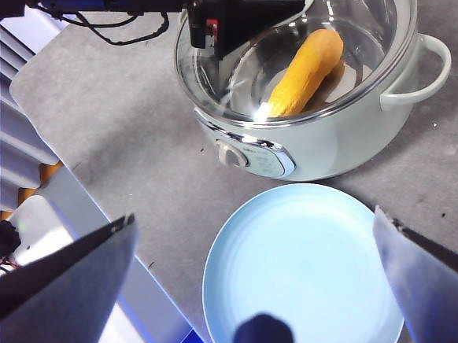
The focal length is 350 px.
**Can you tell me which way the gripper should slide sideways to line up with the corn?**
Right

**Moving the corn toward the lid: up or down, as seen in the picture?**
Up

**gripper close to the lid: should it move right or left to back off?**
Left

